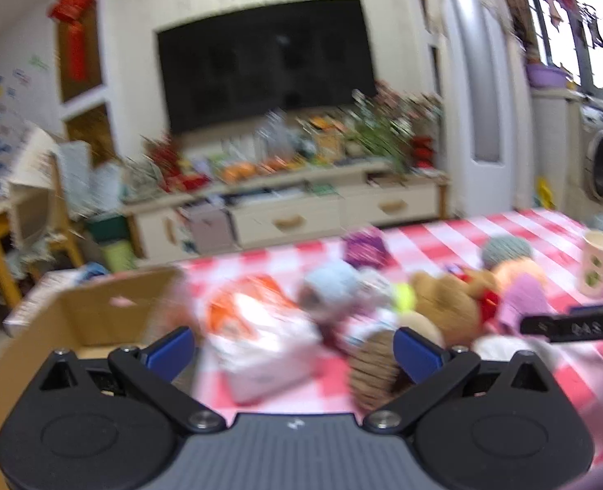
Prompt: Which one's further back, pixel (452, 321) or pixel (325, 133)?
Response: Pixel (325, 133).

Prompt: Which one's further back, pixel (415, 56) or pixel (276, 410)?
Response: Pixel (415, 56).

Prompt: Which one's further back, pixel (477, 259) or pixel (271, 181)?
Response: Pixel (271, 181).

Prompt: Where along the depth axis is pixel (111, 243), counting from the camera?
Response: 148 centimeters.

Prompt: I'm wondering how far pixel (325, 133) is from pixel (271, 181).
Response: 39 centimeters.

